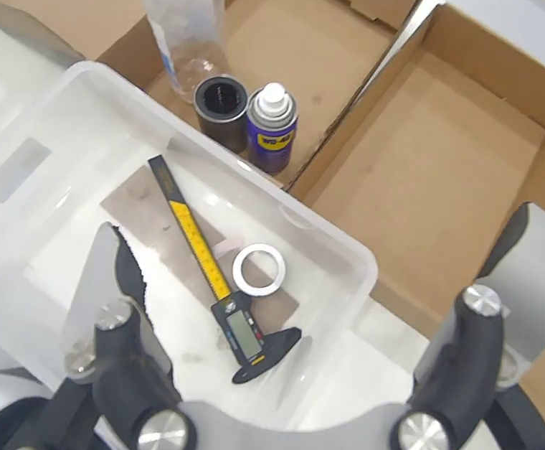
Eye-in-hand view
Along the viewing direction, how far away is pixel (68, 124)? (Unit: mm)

306

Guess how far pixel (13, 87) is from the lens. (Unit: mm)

383

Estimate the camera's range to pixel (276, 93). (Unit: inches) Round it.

10

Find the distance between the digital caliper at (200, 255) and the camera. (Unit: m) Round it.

0.33

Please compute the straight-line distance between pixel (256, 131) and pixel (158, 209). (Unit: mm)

134

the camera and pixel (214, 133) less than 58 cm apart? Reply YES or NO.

YES.

